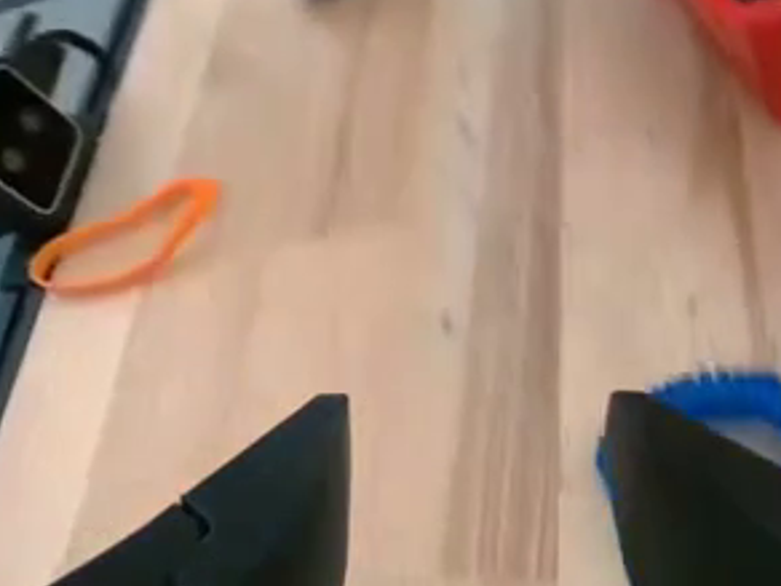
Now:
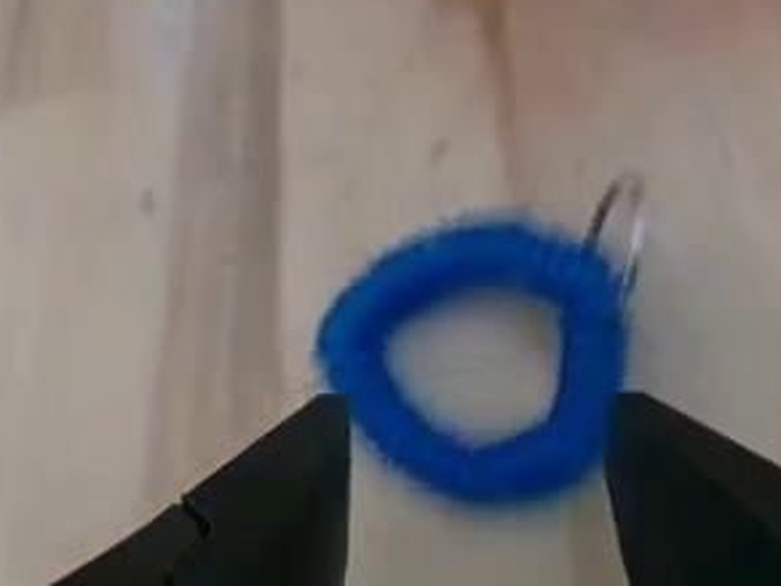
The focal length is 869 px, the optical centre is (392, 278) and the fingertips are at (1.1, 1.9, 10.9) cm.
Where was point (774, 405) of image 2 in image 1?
out of view
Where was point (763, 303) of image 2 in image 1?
out of view
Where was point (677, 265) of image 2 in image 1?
out of view
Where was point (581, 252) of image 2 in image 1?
out of view
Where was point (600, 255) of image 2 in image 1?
out of view
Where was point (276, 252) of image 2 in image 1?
[557, 375]
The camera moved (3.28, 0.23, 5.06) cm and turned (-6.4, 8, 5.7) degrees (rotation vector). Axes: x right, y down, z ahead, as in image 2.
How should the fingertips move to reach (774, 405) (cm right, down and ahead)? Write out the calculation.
Match in image 1: out of view, so can't triangulate
Depth by eye ≈ 12.5 cm
Right of the camera = (x − centre x) × depth / focal length = (774 − 392) × 12.5 / 869 = 5.5 cm
Down from the camera = (y − centre y) × depth / focal length = (405 − 278) × 12.5 / 869 = 1.8 cm
Offset = (right, down, depth) − fingertips = (5.5, 1.8, 12.5) − (1.1, 1.9, 10.9) = (4.4, -0.1, 1.6) cm
Is that point where the fingertips would close? no
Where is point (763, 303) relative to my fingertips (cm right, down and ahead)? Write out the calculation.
Match in image 1: out of view, so can't triangulate
Depth by eye ≈ 13.1 cm
Right of the camera = (x − centre x) × depth / focal length = (763 − 392) × 13.1 / 869 = 5.6 cm
Down from the camera = (y − centre y) × depth / focal length = (303 − 278) × 13.1 / 869 = 0.4 cm
Offset = (right, down, depth) − fingertips = (5.6, 0.4, 13.1) − (1.1, 1.9, 10.9) = (4.5, -1.5, 2.2) cm
Is that point where the fingertips would close? no
